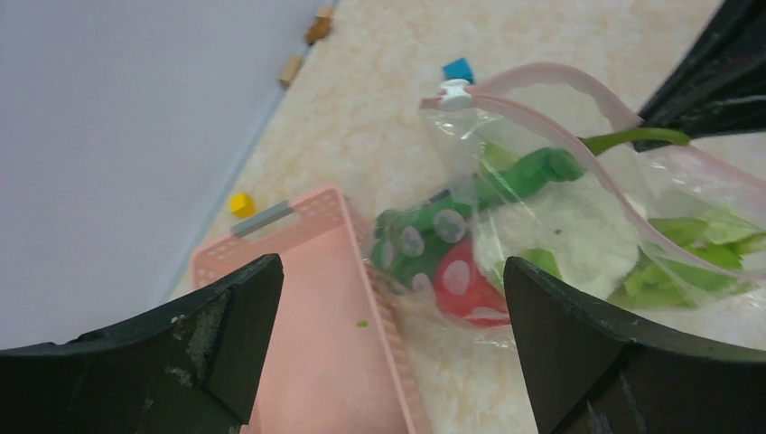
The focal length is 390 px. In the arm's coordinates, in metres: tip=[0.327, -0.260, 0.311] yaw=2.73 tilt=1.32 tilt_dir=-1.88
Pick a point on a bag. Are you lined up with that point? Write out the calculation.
Bag: pixel (560, 227)
Where the gripper would land, going straight down: (495, 347)
Error right in the picture ≈ 0.070 m
Error up in the picture ≈ 0.050 m
Picture right, in the arm's axes = (cos(yaw), sin(yaw)) = (cos(2.73), sin(2.73)) = (-0.916, 0.400)
Picture up, in the arm's axes = (-sin(yaw), cos(yaw)) = (-0.400, -0.916)
Move = error right × picture right + error up × picture up = 0.070 × (-0.916, 0.400) + 0.050 × (-0.400, -0.916) = (-0.084, -0.018) m
New position = tip + move = (0.327, -0.260) + (-0.084, -0.018) = (0.243, -0.278) m
Length of the move = √((-0.084)² + (-0.018)²) = 0.086 m
Lined up (within 0.02 m)? 0.086 ≥ 0.02, so no
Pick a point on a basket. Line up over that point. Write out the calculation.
Basket: pixel (311, 308)
Where the gripper would land, going straight down: (495, 347)
Error right in the picture ≈ -0.213 m
Error up in the picture ≈ 0.054 m
Picture right, in the arm's axes = (cos(yaw), sin(yaw)) = (cos(2.73), sin(2.73)) = (-0.916, 0.400)
Picture up, in the arm's axes = (-sin(yaw), cos(yaw)) = (-0.400, -0.916)
Move = error right × picture right + error up × picture up = -0.213 × (-0.916, 0.400) + 0.054 × (-0.400, -0.916) = (0.174, -0.135) m
New position = tip + move = (0.327, -0.260) + (0.174, -0.135) = (0.501, -0.395) m
Length of the move = √(0.174² + (-0.135)²) = 0.220 m
Lined up before moving (within 0.02 m)? 0.220 ≥ 0.02, so no
